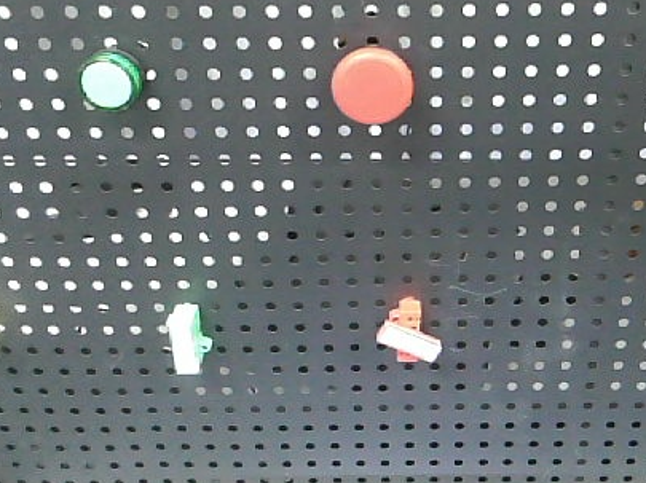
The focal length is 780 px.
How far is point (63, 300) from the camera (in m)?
0.451
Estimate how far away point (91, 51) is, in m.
0.385
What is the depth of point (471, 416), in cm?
49.3
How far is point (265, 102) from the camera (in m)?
0.395
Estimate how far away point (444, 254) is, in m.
0.439
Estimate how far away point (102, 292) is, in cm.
45.0
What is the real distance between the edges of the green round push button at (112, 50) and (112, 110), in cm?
2.9
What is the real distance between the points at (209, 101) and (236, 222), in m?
0.071
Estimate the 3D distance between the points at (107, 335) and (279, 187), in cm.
14.7
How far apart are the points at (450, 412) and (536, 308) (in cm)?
9.4
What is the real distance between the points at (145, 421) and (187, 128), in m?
0.211
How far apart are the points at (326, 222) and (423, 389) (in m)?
0.131
